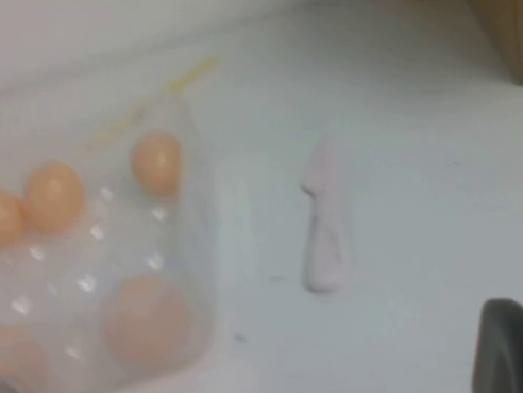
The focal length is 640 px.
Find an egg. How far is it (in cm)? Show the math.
Location: (54, 190)
Edge pixels: (26, 210), (80, 183)
Apparent size = sqrt((80 - 26)^2 + (210 - 183)^2) = 60 px
Physical size ≈ 4.5 cm
Distance from the camera = focal length * physical size / apparent size = 640 * 4.5 / 60 = 48.0 cm
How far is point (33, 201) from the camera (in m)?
0.489
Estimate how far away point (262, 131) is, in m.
0.511
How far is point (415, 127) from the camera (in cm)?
45.2
